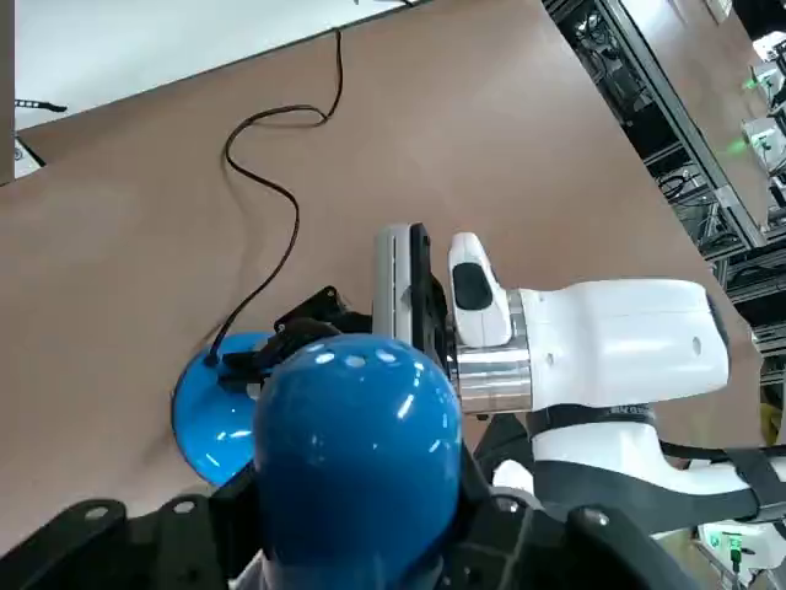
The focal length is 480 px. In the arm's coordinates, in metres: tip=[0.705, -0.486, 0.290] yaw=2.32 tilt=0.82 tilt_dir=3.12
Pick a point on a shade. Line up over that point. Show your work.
Shade: pixel (357, 461)
Going straight down, the gripper lands at: (169, 489)
Gap right in the image ≈ -0.029 m, ignoring height (the point only appears right of the landing spot because of the viewpoint)
Gap up in the image ≈ -0.007 m, ignoring height (the point only appears above the landing spot because of the viewpoint)
Image right, in the arm's axes = (cos(yaw), sin(yaw)) = (cos(2.32), sin(2.32)) = (-0.681, 0.732)
Image up, in the arm's axes = (-sin(yaw), cos(yaw)) = (-0.732, -0.681)
Move = gap right × image right + gap up × image up = -0.029 × (-0.681, 0.732) + (-0.007) × (-0.732, -0.681) = (0.025, -0.016) m
Goal = tip + move = (0.705, -0.486) + (0.025, -0.016) = (0.730, -0.502) m
Length of the move = √(0.025² + (-0.016)²) = 0.030 m
Lined up to begin with (within 0.02 m)? 0.030 ≥ 0.02, so no
